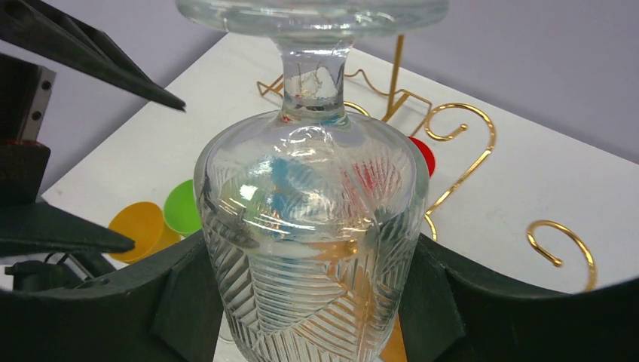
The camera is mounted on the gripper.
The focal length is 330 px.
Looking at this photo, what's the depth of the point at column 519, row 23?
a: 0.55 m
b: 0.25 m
a
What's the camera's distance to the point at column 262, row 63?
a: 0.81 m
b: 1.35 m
a
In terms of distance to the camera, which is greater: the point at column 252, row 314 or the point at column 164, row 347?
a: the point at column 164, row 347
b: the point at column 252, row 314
b
